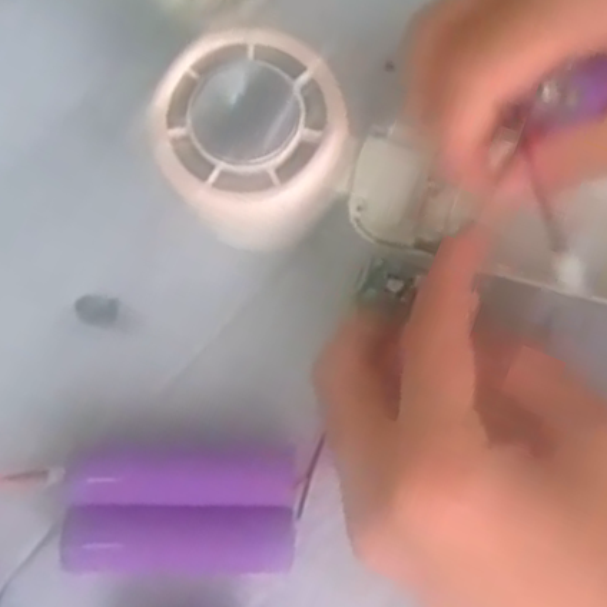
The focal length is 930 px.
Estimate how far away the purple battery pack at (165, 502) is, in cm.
27.8
